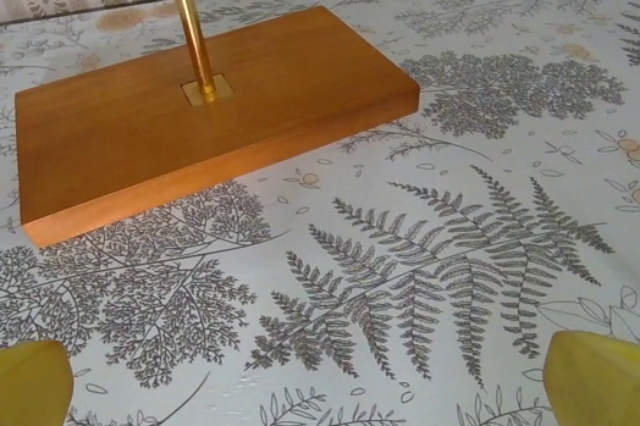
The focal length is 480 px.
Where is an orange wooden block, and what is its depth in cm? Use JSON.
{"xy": [197, 120], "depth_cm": 25.6}
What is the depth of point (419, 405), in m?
0.161
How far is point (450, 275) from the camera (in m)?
0.197
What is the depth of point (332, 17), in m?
0.324
